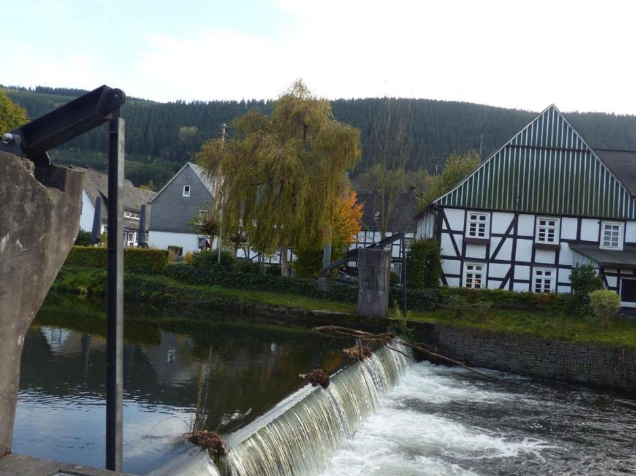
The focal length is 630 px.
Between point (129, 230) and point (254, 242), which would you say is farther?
point (129, 230)

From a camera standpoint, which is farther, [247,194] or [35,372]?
[247,194]

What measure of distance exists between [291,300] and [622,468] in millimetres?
16850

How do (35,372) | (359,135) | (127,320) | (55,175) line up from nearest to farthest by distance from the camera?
(55,175) → (35,372) → (127,320) → (359,135)

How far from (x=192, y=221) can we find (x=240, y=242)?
905 centimetres

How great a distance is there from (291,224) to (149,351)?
38.1 ft

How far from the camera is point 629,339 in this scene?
2013 centimetres

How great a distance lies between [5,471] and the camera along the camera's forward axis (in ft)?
15.7

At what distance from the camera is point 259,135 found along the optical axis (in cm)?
2711

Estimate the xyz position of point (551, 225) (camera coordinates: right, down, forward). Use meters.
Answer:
(10.71, -0.56, 28.59)

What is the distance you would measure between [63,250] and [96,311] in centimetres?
1893

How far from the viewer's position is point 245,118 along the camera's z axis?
2834 cm

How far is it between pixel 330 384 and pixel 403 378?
5.75 meters

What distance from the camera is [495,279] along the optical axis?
28.5 meters

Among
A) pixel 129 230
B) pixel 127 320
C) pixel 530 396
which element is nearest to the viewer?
pixel 530 396

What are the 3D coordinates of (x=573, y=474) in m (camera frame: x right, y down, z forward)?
(4.37, 4.05, 10.59)

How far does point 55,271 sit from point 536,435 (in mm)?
10659

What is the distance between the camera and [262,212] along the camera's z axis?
88.2ft

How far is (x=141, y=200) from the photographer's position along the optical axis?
2345 inches

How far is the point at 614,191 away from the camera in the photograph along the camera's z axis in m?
28.6

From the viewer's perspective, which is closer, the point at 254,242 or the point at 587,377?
the point at 587,377

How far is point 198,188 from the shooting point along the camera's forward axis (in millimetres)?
50129

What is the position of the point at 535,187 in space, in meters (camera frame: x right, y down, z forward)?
(10.08, -2.33, 28.95)
